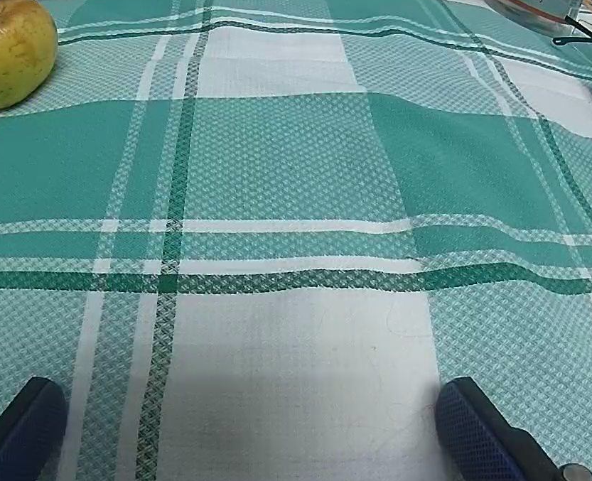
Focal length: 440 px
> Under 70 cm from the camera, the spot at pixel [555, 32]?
yes
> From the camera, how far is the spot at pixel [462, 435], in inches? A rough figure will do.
4 in
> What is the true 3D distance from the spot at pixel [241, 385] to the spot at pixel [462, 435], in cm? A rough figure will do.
6 cm
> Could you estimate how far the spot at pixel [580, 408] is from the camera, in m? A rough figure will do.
0.11 m
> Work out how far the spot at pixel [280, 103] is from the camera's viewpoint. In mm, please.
187 mm
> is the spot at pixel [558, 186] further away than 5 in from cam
yes
